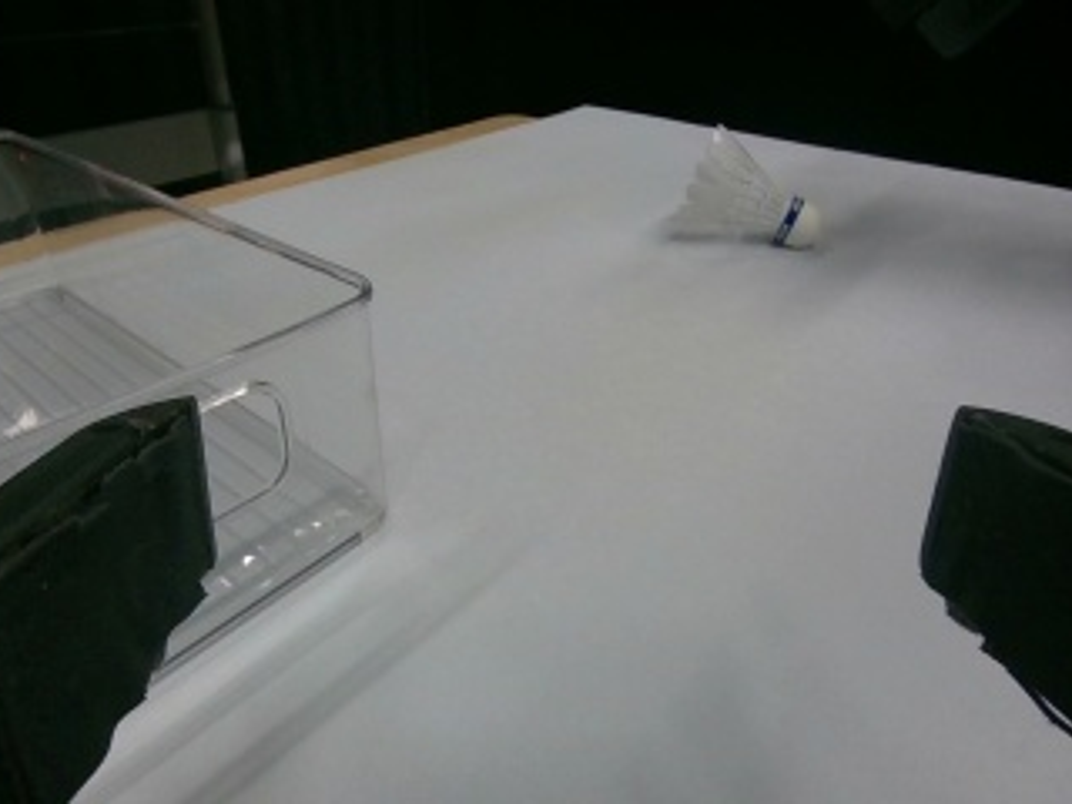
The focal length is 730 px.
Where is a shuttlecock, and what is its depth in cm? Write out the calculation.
Pixel: (742, 202)
Opposite edges: (692, 179), (814, 240)
Apparent span = sqrt((814 - 692)^2 + (240 - 179)^2) = 136 px
True span ≈ 7.7 cm
Depth = focal length * true span / apparent span = 730 * 7.7 / 136 = 41.3 cm
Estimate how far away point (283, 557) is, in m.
0.197
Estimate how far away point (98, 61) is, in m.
1.510
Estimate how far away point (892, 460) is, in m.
0.254
